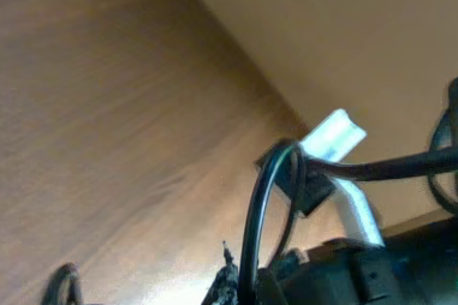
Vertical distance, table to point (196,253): 0 cm
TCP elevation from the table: 33 cm
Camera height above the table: 41 cm
